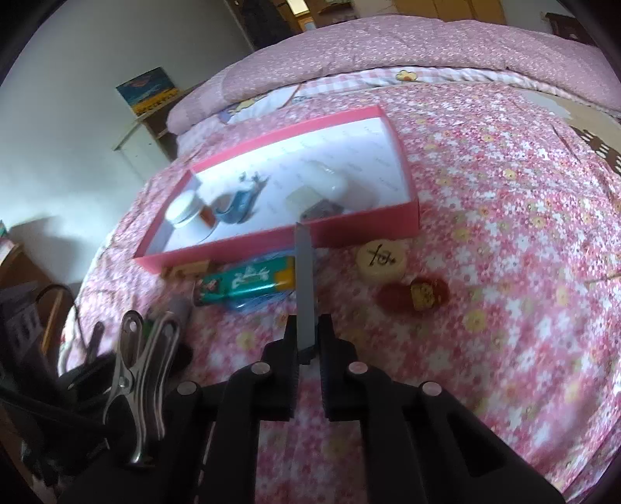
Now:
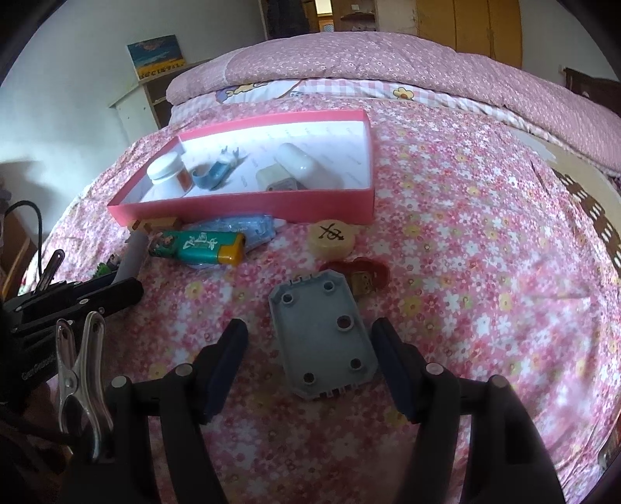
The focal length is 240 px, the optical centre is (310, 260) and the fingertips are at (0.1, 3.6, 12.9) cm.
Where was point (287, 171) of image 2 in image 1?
[318, 193]
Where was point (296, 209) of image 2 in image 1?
[337, 235]
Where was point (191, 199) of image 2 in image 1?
[221, 241]
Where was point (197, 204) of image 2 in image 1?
[228, 246]
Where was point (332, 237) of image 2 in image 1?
[383, 261]
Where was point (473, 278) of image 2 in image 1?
[529, 277]
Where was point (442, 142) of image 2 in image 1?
[464, 124]
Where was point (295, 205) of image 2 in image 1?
[335, 231]
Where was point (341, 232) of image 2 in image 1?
[391, 254]
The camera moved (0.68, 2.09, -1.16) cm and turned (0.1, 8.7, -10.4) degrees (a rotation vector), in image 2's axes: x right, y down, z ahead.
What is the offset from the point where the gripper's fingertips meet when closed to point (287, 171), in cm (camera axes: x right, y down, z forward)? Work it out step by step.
Same point in image 1: (318, 193)
Lens distortion: too large to triangulate
Estimated depth ≈ 17.5 cm
Right of the camera ≈ -1.8 cm
Down from the camera ≈ -6.9 cm
From the fingertips = (right, down, depth) − fingertips = (-1.8, -6.9, 17.5) − (0.1, 3.6, 12.9) = (-1.9, -10.5, 4.6) cm
Is that point where the fingertips would close? no
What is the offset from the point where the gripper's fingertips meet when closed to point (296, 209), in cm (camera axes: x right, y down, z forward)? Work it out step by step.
Same point in image 1: (337, 235)
Lens distortion: small
With the camera's turn undone = (337, 235) rotated by (-0.1, -8.7, 10.4) degrees = (305, 238)
Shift in y = 238 − 209 = 29 px
Pixels from centre = 238 − 260 = -22 px
Depth = (focal length × move down − pixels from centre × move ahead) / shift = (240 × 2.09 − (-22) × (-1.16)) / 29 = (501.6 − 25.52) / 29 = 476.08 / 29 = 16.4 cm
Right of the camera = (x − centre x) × depth / focal length = (296 − 310) × 16.4 / 240 = -1.0 cm
Down from the camera = (y − centre y) × depth / focal length = (209 − 260) × 16.4 / 240 = -3.5 cm
From the fingertips = (right, down, depth) − fingertips = (-1.0, -3.5, 16.4) − (0.1, 3.6, 12.9) = (-1.1, -7.1, 3.5) cm
Is that point where the fingertips would close? no
